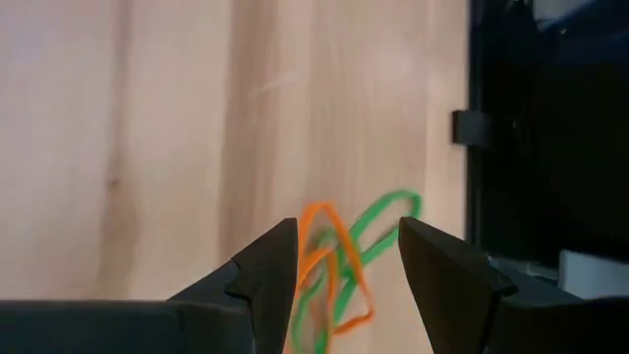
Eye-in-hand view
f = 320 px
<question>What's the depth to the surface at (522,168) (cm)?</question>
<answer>26.5 centimetres.</answer>
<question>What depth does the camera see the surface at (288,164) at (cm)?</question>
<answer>17.0 centimetres.</answer>
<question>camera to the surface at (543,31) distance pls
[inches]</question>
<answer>9.9 inches.</answer>
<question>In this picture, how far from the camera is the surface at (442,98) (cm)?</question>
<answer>23.2 centimetres.</answer>
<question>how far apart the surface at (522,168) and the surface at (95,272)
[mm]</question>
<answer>299 millimetres.</answer>
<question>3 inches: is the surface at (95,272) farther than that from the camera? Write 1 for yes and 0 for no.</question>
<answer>1</answer>
